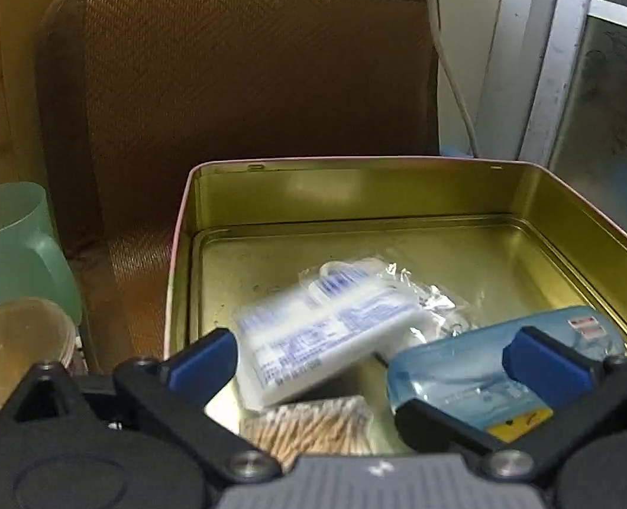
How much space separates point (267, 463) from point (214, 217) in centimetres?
29.1

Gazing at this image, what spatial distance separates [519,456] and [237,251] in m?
0.293

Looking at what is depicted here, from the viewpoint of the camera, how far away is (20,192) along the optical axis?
254 mm

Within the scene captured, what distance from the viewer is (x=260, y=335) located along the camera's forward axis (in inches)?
9.14

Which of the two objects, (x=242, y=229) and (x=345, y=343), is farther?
(x=242, y=229)

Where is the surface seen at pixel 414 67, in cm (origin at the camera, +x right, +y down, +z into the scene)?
(9.1, -17.5, 38.0)

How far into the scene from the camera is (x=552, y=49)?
0.417m

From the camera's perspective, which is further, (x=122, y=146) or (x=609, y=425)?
(x=122, y=146)

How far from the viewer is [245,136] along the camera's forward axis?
34.1 cm

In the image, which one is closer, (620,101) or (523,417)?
(523,417)

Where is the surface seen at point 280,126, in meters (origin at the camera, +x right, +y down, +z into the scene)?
(-0.029, -0.104, 0.352)

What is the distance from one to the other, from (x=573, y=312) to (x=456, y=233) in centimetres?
16.6

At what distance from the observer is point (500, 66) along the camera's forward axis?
0.453m

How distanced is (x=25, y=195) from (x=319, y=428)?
240mm

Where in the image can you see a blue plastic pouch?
(464, 373)

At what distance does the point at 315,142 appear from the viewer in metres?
0.377

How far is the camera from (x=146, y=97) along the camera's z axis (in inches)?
11.29

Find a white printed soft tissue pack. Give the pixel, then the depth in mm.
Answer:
(310, 344), 226 mm

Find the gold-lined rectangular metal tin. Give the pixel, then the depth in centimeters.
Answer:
[558,201], 33.9 centimeters

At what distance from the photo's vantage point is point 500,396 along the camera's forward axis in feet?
0.653
